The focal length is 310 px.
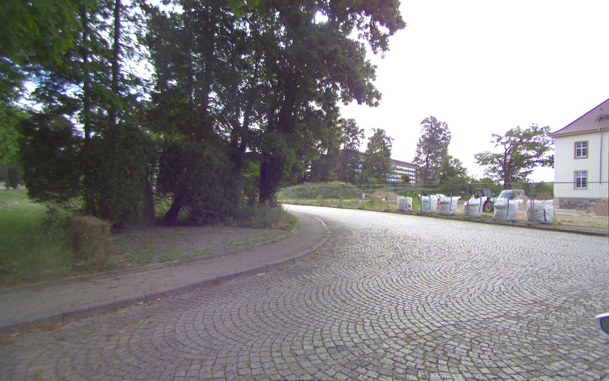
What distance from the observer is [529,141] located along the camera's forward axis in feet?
238

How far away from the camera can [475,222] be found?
15.1 metres

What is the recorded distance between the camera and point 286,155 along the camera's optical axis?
14.9 metres

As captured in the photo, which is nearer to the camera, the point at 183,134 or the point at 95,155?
the point at 95,155

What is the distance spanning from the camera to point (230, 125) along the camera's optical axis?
45.8ft

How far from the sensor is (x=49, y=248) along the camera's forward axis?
5.89 meters

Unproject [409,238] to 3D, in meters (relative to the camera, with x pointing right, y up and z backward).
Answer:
(3.32, -1.44, -10.15)

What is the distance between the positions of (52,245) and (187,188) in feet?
20.4

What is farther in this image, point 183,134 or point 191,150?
point 183,134

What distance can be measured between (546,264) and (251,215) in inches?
371

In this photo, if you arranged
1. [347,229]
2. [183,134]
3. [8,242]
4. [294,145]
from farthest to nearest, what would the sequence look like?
[294,145]
[183,134]
[347,229]
[8,242]

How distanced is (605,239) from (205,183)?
13861 mm

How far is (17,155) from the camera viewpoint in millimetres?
8787

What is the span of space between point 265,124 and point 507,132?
78194 millimetres

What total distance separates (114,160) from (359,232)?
8412 millimetres

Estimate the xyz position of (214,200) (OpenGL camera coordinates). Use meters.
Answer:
(-3.67, -0.30, -12.45)

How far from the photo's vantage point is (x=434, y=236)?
10808 mm

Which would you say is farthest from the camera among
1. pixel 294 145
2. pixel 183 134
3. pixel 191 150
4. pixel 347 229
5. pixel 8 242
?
pixel 294 145

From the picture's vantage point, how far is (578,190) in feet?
136

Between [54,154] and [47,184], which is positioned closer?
[47,184]

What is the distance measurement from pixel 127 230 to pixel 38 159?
9.93 feet

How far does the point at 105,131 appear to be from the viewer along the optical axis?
8.64 meters

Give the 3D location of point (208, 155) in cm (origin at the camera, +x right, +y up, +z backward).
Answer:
(-382, 139, -1207)
